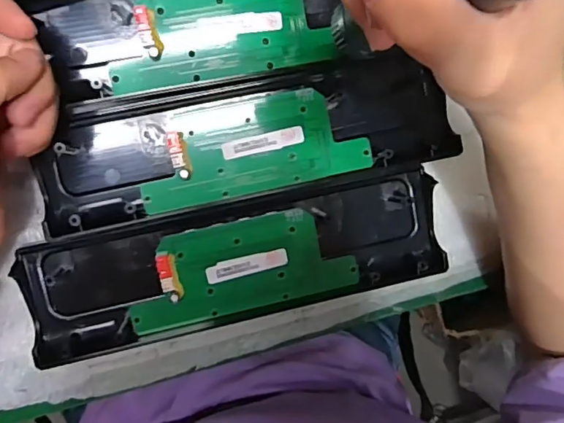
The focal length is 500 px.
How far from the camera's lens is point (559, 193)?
0.223 m

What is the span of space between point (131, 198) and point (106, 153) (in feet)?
0.097

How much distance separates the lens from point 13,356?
29.0 cm

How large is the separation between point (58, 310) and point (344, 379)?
0.231 m

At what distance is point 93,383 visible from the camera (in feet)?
0.995

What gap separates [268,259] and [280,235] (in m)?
0.016

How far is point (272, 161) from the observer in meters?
0.297

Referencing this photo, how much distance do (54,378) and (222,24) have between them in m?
0.231

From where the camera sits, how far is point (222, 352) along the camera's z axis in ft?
1.037

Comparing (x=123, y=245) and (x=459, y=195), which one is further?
(x=459, y=195)

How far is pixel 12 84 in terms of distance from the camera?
21.1 cm

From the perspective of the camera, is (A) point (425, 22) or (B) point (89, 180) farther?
(B) point (89, 180)

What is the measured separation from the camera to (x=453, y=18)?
131 millimetres

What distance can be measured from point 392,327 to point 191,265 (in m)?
0.346

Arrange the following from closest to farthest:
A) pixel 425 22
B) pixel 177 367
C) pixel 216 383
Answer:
pixel 425 22
pixel 177 367
pixel 216 383

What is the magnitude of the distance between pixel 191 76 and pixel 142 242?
101 millimetres

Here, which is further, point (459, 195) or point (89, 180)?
point (459, 195)

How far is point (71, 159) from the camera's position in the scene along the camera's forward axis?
0.947 feet

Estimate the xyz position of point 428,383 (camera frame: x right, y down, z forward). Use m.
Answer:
(0.357, 0.421, 1.213)

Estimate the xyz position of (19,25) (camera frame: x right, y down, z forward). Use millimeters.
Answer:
(-118, -84, 224)

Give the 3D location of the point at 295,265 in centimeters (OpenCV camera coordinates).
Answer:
(0.8, 3.3, 30.1)

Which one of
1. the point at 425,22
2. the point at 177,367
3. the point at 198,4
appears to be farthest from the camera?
the point at 177,367

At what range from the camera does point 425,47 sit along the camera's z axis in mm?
135
